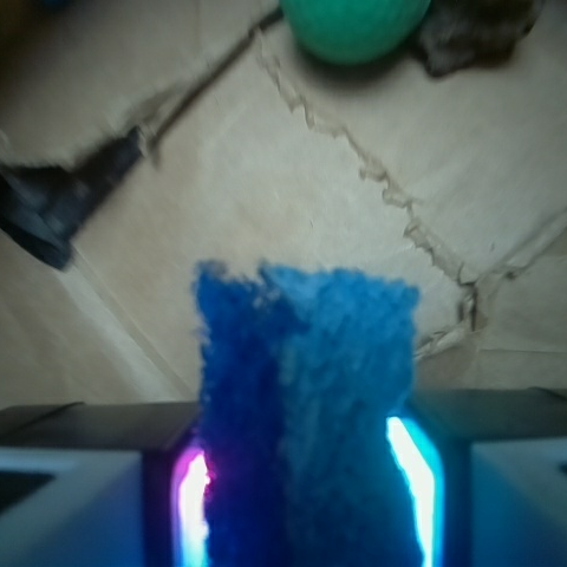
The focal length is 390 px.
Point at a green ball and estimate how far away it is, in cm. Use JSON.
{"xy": [346, 32], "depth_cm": 9.3}
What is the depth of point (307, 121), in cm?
11.9
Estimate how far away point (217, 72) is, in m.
0.123
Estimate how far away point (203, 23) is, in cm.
12.4
